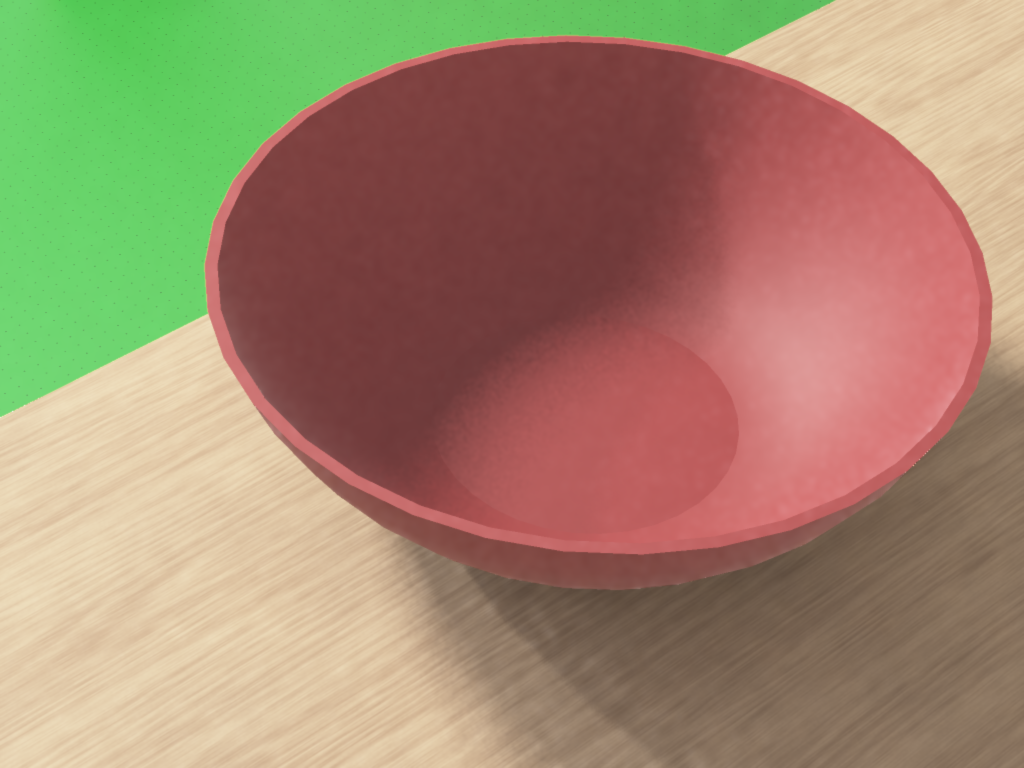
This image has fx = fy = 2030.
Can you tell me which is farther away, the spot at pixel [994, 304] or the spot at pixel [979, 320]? the spot at pixel [994, 304]
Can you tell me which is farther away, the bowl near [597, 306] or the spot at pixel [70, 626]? the bowl near [597, 306]
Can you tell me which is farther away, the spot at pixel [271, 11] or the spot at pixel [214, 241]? the spot at pixel [271, 11]
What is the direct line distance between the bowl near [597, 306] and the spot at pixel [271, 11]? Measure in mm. 1486 millimeters
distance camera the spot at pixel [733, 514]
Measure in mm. 491 millimeters
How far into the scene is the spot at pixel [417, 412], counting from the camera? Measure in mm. 514 millimeters
